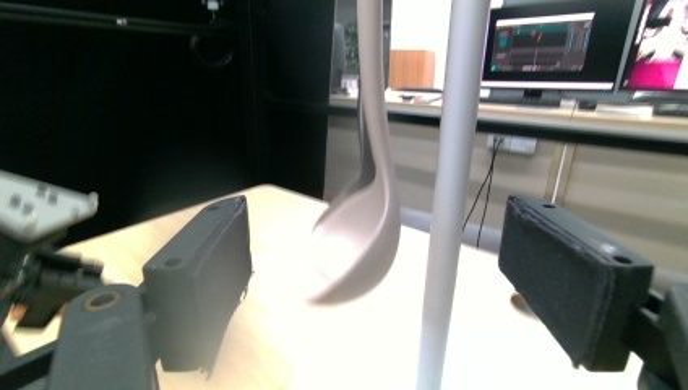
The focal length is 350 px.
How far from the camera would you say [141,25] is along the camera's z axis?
1198 millimetres

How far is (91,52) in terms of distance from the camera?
1127 mm

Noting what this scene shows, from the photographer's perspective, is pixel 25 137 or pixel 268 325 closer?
pixel 268 325

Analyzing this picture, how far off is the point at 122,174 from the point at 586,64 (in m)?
1.844

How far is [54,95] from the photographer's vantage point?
107.2cm

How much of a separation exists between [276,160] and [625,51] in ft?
4.758

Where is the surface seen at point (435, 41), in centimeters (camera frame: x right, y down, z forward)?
(103.8, -170.1, 392.2)

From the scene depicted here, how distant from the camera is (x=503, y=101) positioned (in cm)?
155.1

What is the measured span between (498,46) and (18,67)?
1.746 meters

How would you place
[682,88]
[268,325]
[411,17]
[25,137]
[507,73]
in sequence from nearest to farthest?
1. [268,325]
2. [25,137]
3. [682,88]
4. [507,73]
5. [411,17]

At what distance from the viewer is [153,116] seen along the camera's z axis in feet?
4.401

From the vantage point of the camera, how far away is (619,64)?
4.389ft

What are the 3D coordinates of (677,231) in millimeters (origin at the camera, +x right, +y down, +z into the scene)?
(1088, 122, 1140)

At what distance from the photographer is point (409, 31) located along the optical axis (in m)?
4.074

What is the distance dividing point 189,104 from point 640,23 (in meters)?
1.731

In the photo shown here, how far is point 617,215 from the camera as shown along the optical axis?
122.3 centimetres

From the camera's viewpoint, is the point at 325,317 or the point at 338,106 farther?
the point at 338,106
